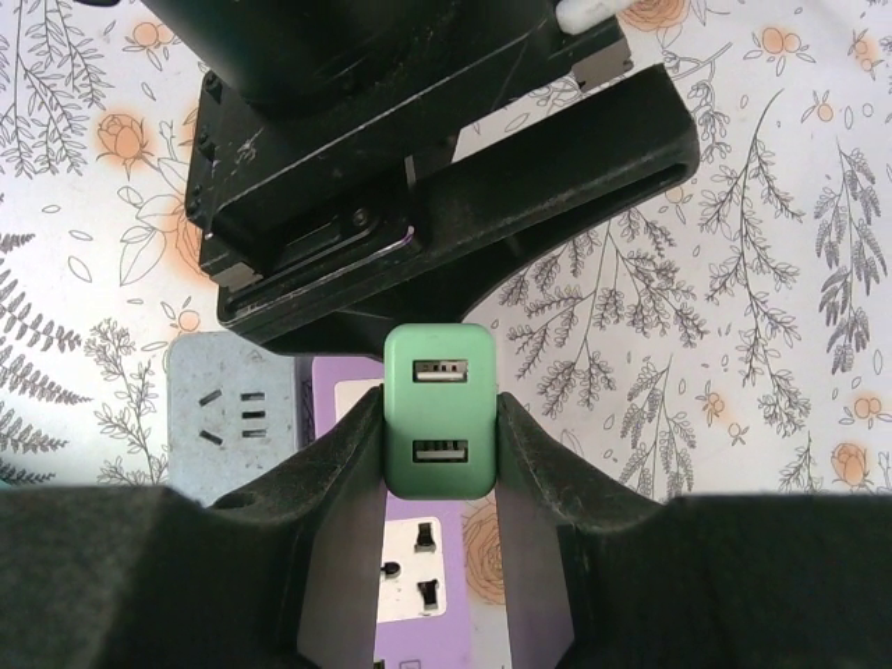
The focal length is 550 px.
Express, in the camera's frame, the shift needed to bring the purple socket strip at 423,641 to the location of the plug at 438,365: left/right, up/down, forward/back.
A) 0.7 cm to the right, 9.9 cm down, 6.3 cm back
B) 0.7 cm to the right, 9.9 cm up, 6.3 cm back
B) 0.7 cm to the right, 9.9 cm up, 6.3 cm back
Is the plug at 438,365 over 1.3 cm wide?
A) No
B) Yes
B) Yes
